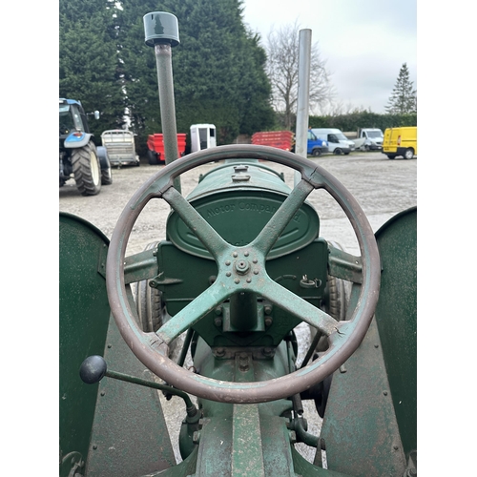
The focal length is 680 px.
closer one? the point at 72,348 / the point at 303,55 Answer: The point at 72,348.
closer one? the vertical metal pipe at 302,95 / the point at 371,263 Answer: The point at 371,263.
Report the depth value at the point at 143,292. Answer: About 3.19 m from the camera.
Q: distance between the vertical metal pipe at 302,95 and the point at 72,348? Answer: It's about 1.72 m.
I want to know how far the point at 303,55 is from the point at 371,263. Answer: It comes to 1.59 m.
